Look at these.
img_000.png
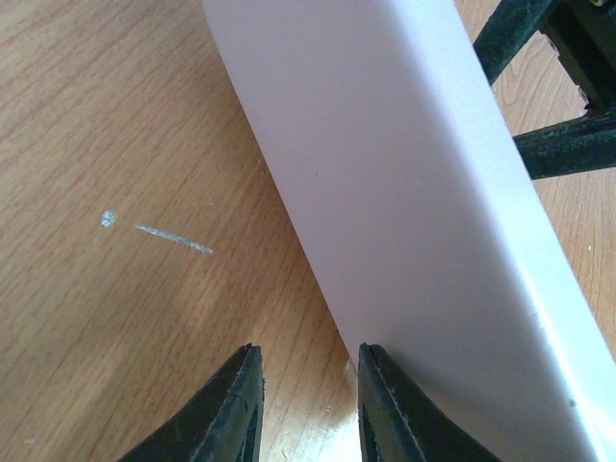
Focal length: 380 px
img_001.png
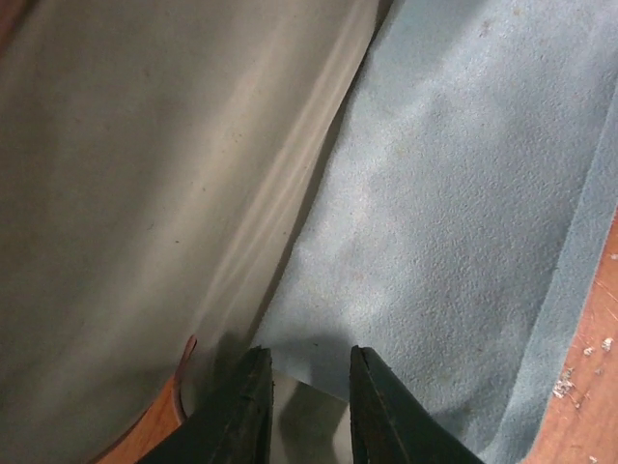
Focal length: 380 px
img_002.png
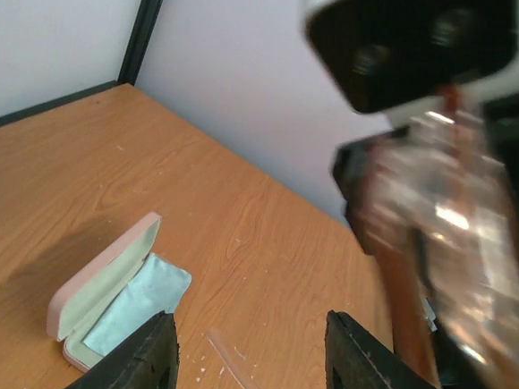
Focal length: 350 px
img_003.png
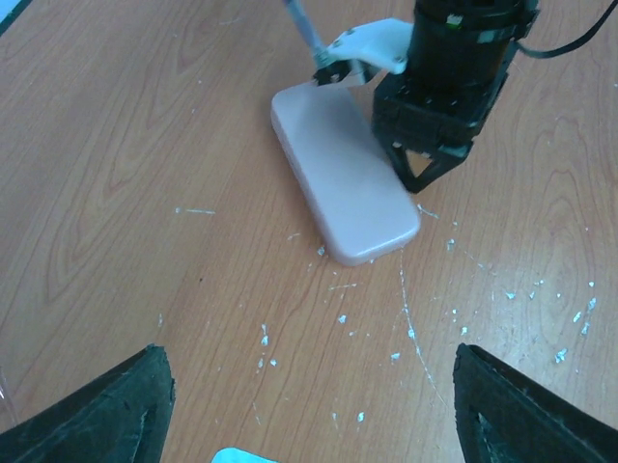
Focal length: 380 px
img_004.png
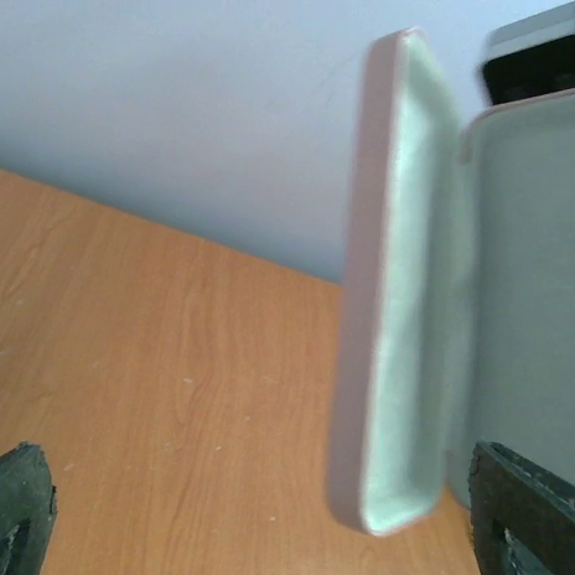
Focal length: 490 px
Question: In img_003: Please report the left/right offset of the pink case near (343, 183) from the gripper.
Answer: Right by 0.026 m

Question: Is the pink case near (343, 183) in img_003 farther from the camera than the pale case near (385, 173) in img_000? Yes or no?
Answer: Yes

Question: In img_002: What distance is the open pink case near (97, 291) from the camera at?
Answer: 0.361 m

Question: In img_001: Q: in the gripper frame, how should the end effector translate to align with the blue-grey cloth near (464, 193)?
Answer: Right by 0.039 m; up by 0.040 m

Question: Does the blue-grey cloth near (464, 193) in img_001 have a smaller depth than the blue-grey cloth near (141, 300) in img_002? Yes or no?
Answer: Yes

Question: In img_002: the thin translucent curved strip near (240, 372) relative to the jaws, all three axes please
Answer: Left by 0.011 m; down by 0.283 m; forward by 0.225 m

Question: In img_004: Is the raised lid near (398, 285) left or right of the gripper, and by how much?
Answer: Right by 0.046 m

